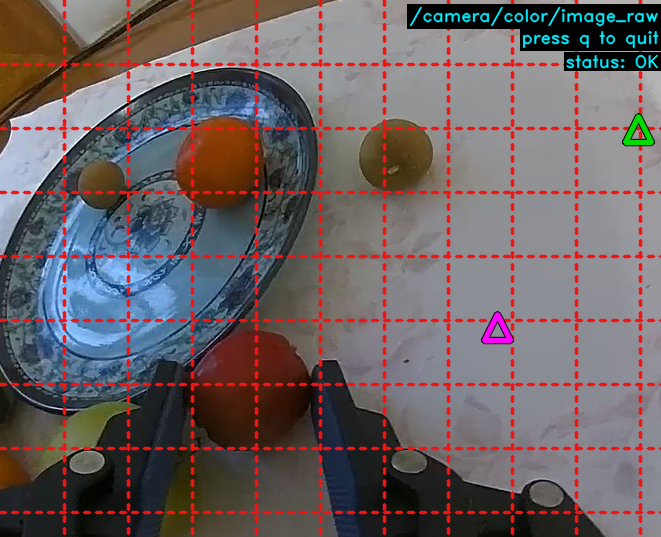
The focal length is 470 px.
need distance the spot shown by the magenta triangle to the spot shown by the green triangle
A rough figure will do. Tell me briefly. It comes to 90 mm.
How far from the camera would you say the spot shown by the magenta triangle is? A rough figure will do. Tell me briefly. The camera is 123 mm from the spot shown by the magenta triangle.
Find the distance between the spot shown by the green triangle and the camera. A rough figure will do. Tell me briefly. Maybe 133 mm.
